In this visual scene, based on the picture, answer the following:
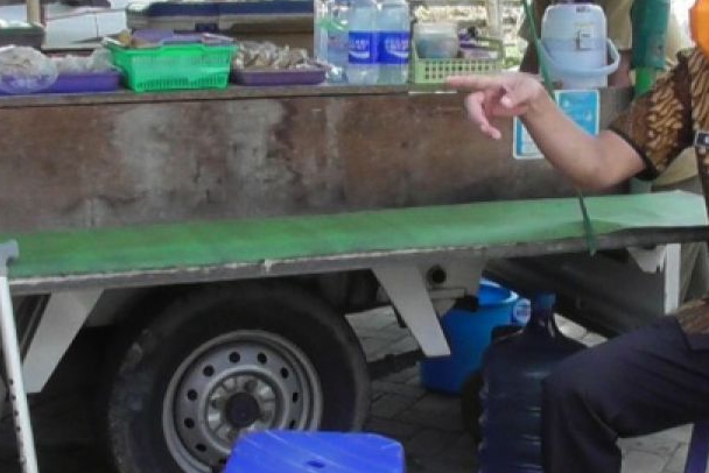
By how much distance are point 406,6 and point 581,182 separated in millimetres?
856

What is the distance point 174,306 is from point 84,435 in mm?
1026

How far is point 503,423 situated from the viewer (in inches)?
133

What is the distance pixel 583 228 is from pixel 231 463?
1.24 m

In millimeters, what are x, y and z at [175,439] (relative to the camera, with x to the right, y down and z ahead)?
(-485, 551, 3121)

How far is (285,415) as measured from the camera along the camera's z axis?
320 cm

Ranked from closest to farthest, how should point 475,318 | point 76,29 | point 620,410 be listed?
point 620,410, point 475,318, point 76,29

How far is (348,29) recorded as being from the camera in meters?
3.34

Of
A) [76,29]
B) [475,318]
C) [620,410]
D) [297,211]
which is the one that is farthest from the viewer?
[76,29]

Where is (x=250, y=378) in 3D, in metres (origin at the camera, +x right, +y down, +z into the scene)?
(-0.29, 0.39, 3.16)

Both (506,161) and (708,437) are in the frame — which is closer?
(708,437)

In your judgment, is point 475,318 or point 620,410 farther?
point 475,318

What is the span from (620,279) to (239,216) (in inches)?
45.9

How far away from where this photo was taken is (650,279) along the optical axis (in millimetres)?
3412

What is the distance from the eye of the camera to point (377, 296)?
3.40 meters

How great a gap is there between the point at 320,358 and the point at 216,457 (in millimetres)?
391

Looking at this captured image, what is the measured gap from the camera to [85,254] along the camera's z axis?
271cm

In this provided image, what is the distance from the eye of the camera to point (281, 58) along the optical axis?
323 centimetres

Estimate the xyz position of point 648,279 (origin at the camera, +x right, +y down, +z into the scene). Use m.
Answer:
(0.83, 0.12, 3.42)

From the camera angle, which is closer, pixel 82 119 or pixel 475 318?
pixel 82 119

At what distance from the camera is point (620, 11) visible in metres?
4.01

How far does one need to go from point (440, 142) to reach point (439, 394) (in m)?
1.25

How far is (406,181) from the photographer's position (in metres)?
3.37
